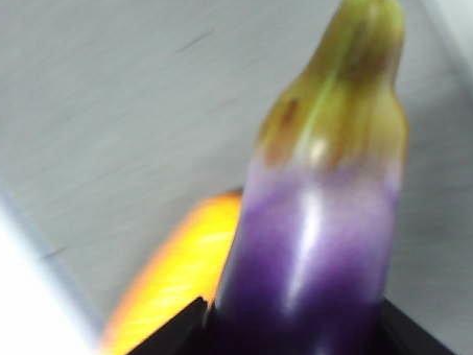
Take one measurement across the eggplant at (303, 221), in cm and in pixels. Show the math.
Real span ≈ 3.2 cm
Endpoints: (241, 212), (391, 234)
Span in pixels = sqrt((391 - 241)^2 + (234 - 212)^2) = 152 px
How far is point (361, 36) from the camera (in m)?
0.099
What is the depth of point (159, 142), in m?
0.314
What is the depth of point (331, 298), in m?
0.090
